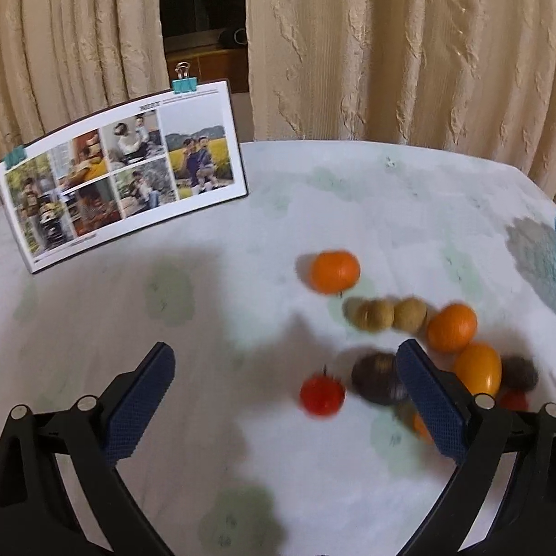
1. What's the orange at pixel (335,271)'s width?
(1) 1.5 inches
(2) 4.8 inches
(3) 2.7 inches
1
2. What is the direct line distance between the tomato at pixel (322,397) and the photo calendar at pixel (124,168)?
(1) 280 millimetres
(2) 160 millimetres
1
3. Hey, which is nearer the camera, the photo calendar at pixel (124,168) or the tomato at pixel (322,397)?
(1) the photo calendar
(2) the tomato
2
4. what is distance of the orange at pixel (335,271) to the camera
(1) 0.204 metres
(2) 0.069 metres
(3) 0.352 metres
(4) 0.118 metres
1
